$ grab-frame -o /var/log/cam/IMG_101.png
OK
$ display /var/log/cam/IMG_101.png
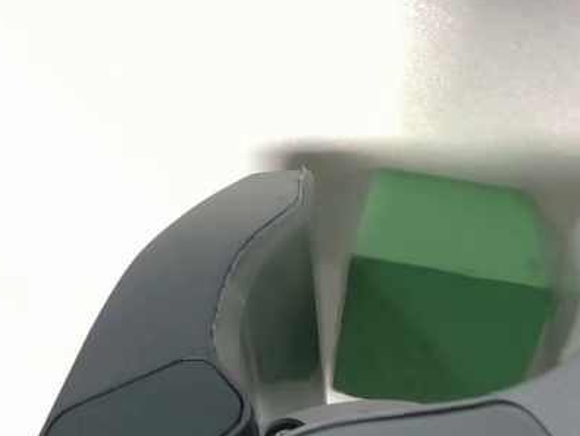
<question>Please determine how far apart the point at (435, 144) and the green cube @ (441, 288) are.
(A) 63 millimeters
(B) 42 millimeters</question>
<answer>(B) 42 millimeters</answer>
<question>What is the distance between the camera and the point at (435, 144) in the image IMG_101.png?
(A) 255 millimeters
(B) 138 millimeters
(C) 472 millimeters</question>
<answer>(B) 138 millimeters</answer>
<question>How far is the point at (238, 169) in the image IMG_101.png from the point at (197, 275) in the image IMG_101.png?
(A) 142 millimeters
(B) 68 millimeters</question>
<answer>(B) 68 millimeters</answer>
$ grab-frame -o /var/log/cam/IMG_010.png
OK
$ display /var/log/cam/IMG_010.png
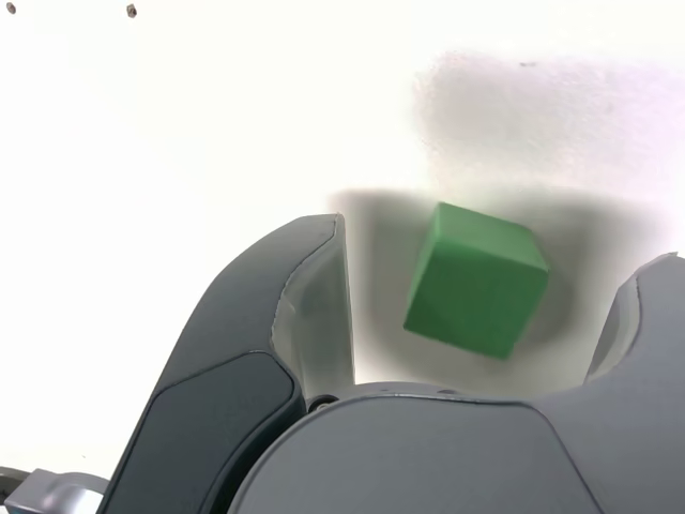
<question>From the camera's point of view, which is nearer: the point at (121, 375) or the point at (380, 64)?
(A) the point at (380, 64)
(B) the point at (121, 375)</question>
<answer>(A) the point at (380, 64)</answer>
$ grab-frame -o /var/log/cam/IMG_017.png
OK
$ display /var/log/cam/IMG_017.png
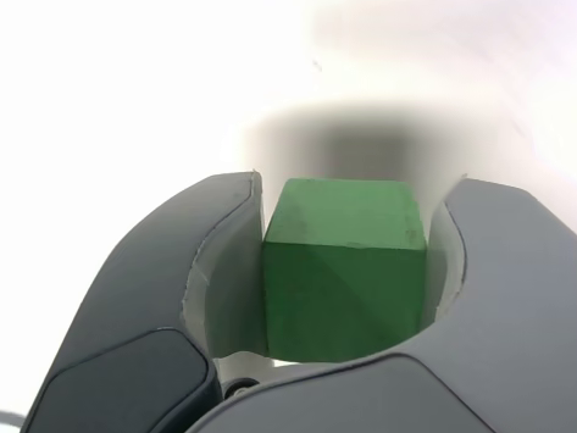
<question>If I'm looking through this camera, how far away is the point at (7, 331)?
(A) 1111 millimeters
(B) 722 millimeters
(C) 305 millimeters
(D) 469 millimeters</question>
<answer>(C) 305 millimeters</answer>
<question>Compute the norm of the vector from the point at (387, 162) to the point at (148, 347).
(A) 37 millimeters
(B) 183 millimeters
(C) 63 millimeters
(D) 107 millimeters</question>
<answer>(B) 183 millimeters</answer>
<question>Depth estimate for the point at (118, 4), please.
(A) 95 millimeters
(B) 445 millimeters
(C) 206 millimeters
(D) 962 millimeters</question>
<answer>(C) 206 millimeters</answer>
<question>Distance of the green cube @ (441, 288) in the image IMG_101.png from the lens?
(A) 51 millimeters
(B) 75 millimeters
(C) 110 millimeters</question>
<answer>(C) 110 millimeters</answer>
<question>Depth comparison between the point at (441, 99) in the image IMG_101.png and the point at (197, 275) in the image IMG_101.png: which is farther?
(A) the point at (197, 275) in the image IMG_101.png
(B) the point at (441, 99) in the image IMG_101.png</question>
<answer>(B) the point at (441, 99) in the image IMG_101.png</answer>
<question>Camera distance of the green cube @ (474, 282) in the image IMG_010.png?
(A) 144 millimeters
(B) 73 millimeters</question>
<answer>(A) 144 millimeters</answer>
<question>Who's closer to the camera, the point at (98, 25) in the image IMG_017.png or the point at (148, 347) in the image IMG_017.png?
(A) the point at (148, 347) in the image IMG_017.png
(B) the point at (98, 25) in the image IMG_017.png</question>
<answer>(A) the point at (148, 347) in the image IMG_017.png</answer>
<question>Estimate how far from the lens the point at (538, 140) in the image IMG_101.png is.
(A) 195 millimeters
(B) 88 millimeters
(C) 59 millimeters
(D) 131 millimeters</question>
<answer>(D) 131 millimeters</answer>
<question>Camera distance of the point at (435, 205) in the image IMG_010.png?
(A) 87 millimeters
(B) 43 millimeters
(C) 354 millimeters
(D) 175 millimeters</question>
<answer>(D) 175 millimeters</answer>
